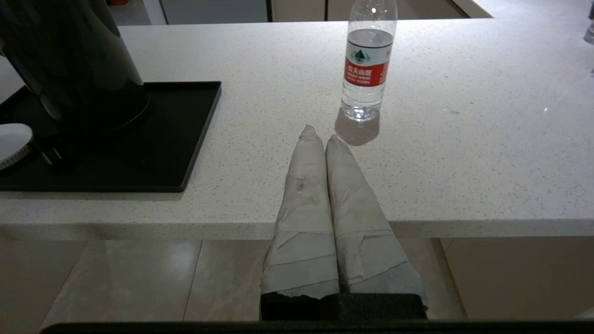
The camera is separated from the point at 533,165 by 0.394 meters.
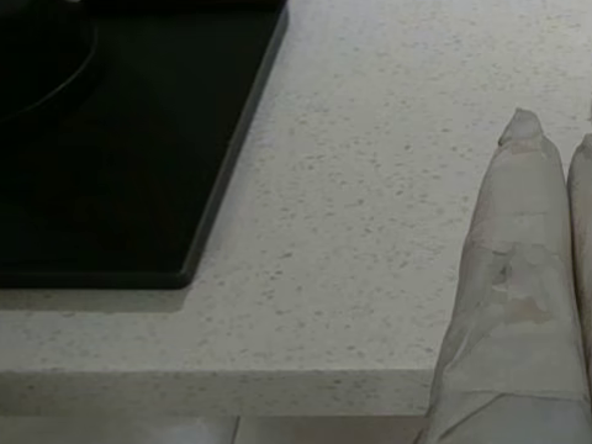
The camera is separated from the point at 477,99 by 0.450 meters.
